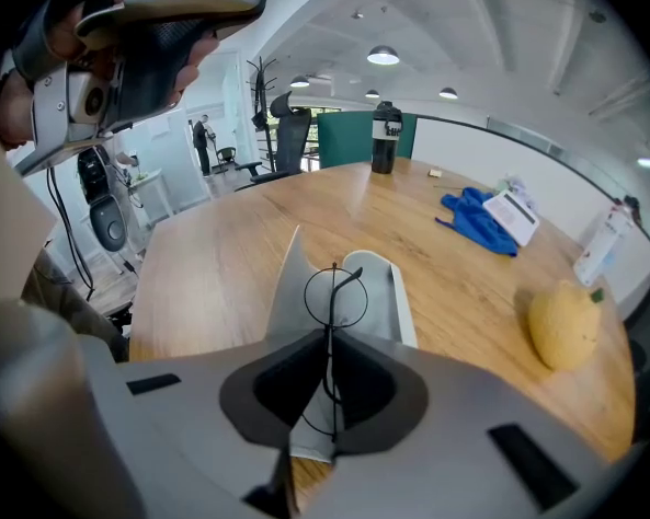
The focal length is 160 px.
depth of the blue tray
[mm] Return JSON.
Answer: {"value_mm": null}
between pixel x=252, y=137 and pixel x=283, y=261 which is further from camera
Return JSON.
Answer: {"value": "pixel x=252, y=137"}
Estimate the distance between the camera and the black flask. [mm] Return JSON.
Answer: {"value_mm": 370}
